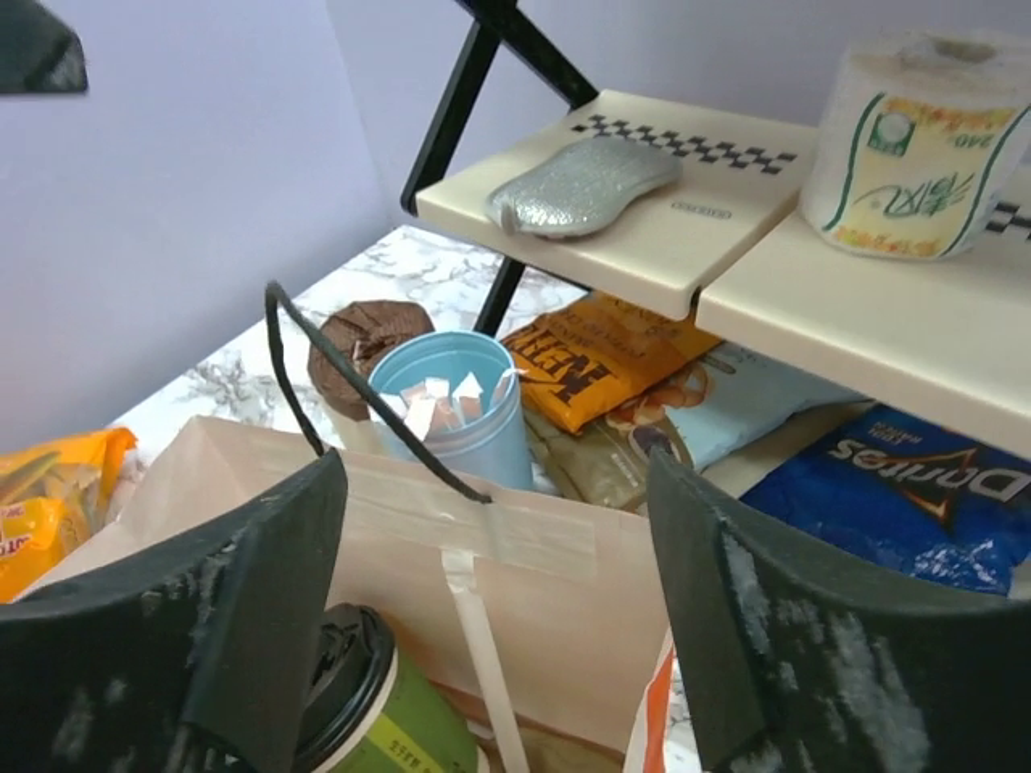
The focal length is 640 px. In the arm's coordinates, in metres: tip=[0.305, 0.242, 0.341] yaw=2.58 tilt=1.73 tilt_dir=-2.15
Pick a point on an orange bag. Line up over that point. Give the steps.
Orange bag: at (588, 355)
Going straight down, the gripper lands at: (531, 659)
Offset right in the picture ≈ 0.044 m
Offset up in the picture ≈ 0.339 m
Picture right, in the arm's axes = (cos(yaw), sin(yaw)) = (cos(2.58), sin(2.58)) = (-0.846, 0.533)
Picture up, in the arm's axes = (-sin(yaw), cos(yaw)) = (-0.533, -0.846)
Move = offset right · picture right + offset up · picture up = 0.044 · (-0.846, 0.533) + 0.339 · (-0.533, -0.846) = (-0.218, -0.263) m
New position = tip + move = (0.305, 0.242) + (-0.218, -0.263) = (0.087, -0.021) m
Length of the move = √((-0.218)² + (-0.263)²) = 0.342 m
Lined up to begin with (within 0.02 m)? 0.342 ≥ 0.02, so no
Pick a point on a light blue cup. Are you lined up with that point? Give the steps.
Light blue cup: at (488, 450)
Going straight down, the gripper lands at: (531, 659)
Offset right in the picture ≈ -0.033 m
Offset up in the picture ≈ 0.194 m
Picture right, in the arm's axes = (cos(yaw), sin(yaw)) = (cos(2.58), sin(2.58)) = (-0.846, 0.533)
Picture up, in the arm's axes = (-sin(yaw), cos(yaw)) = (-0.533, -0.846)
Move = offset right · picture right + offset up · picture up = -0.033 · (-0.846, 0.533) + 0.194 · (-0.533, -0.846) = (-0.075, -0.182) m
New position = tip + move = (0.305, 0.242) + (-0.075, -0.182) = (0.230, 0.060) m
Length of the move = √((-0.075)² + (-0.182)²) = 0.197 m
Lined up (within 0.02 m)? 0.197 ≥ 0.02, so no
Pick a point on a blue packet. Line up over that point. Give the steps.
Blue packet: at (922, 500)
Going straight down, the gripper lands at: (531, 659)
Offset right in the picture ≈ 0.240 m
Offset up in the picture ≈ 0.153 m
Picture right, in the arm's axes = (cos(yaw), sin(yaw)) = (cos(2.58), sin(2.58)) = (-0.846, 0.533)
Picture up, in the arm's axes = (-sin(yaw), cos(yaw)) = (-0.533, -0.846)
Move = offset right · picture right + offset up · picture up = 0.240 · (-0.846, 0.533) + 0.153 · (-0.533, -0.846) = (-0.285, -0.002) m
New position = tip + move = (0.305, 0.242) + (-0.285, -0.002) = (0.020, 0.240) m
Length of the move = √((-0.285)² + (-0.002)²) = 0.285 m
Lined up to begin with (within 0.02 m)? 0.285 ≥ 0.02, so no
